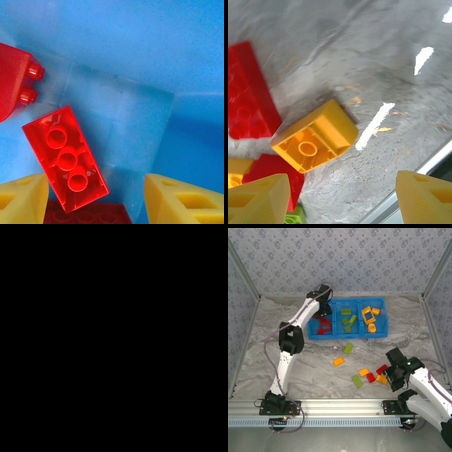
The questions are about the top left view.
Prompt: Determine if the end effector, advanced 0.024 metres along its pointing direction, would still be short of the darker red brick @ (90, 217).
Response: No.

Prompt: Can you confirm the jaws are lined up with the darker red brick @ (90, 217) to within 0.02 metres?
Response: No.

